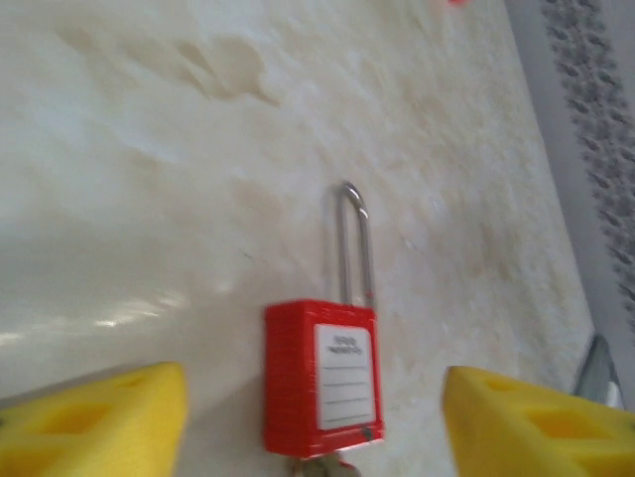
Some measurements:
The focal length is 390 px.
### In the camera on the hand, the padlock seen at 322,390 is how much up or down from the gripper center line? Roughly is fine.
down by 19 mm

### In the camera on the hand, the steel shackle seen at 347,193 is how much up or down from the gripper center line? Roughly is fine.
up by 12 mm

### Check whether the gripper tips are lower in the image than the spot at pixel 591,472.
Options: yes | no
no

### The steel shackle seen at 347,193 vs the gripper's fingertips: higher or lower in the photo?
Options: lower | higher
higher

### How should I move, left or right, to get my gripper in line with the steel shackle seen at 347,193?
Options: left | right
right

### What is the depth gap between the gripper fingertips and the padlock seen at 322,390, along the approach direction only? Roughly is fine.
16 mm

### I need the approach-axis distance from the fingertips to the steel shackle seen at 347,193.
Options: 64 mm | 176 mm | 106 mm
106 mm

